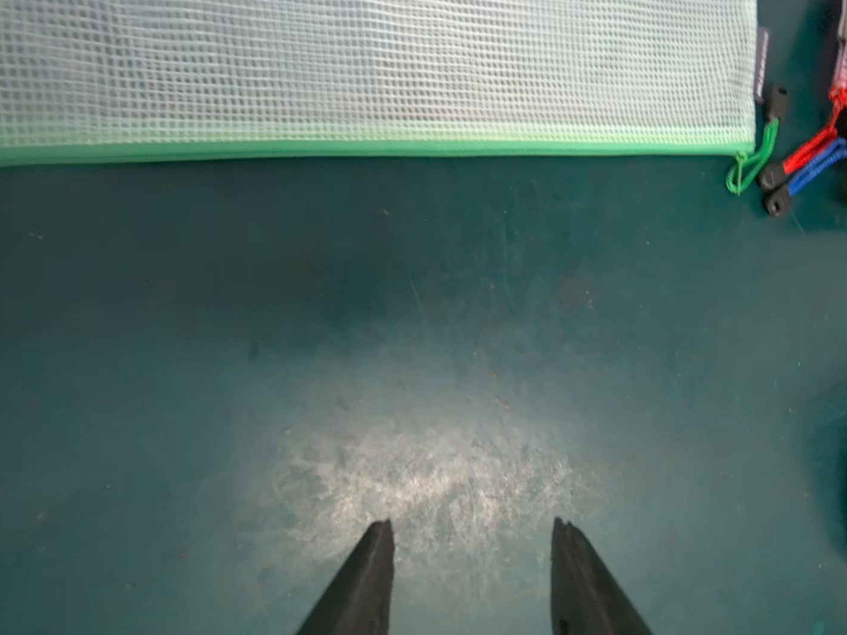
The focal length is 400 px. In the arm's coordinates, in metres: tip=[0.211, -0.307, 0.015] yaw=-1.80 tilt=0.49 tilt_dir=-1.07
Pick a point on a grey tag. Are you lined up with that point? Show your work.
Grey tag: at (760, 34)
Spot straight below the gripper: (407, 424)
Error right in the image ~ 0.174 m
Error up in the image ~ 0.167 m
Image right, in the arm's axes = (cos(yaw), sin(yaw)) = (cos(-1.80), sin(-1.80)) = (-0.227, -0.974)
Image up, in the arm's axes = (-sin(yaw), cos(yaw)) = (0.974, -0.227)
Move = error right * image right + error up * image up = 0.174 * (-0.227, -0.974) + 0.167 * (0.974, -0.227) = (0.123, -0.207) m
Target = tip + move = (0.211, -0.307) + (0.123, -0.207) = (0.334, -0.514) m
Distance to move = sqrt(0.123**2 + (-0.207)**2) = 0.241 m
Lined up (within 0.02 m)? 0.241 >= 0.02, so no
